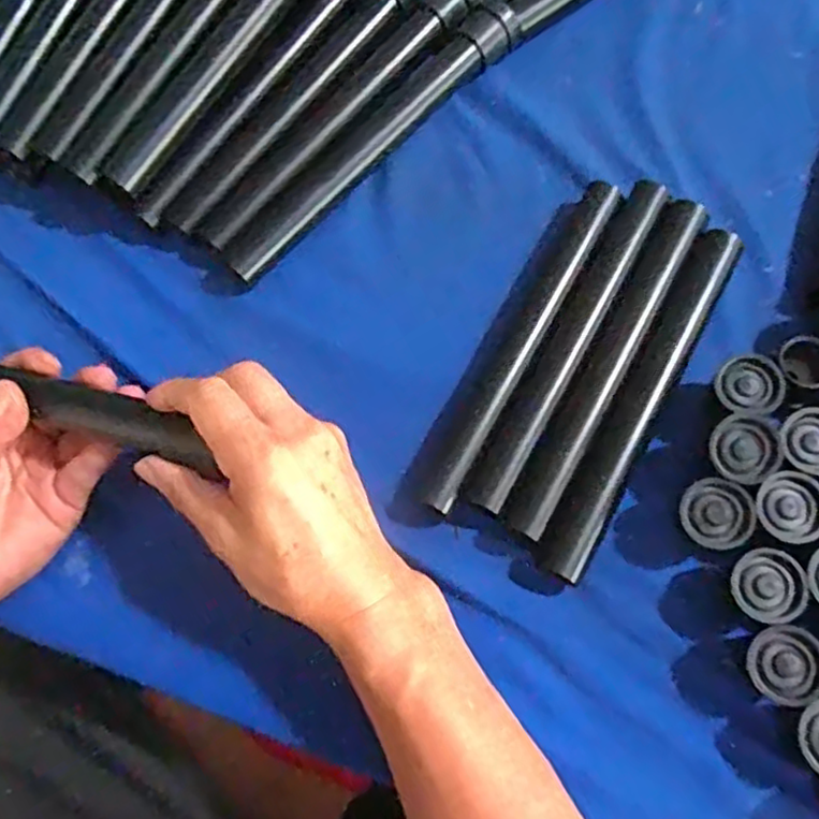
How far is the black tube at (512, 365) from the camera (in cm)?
40.9
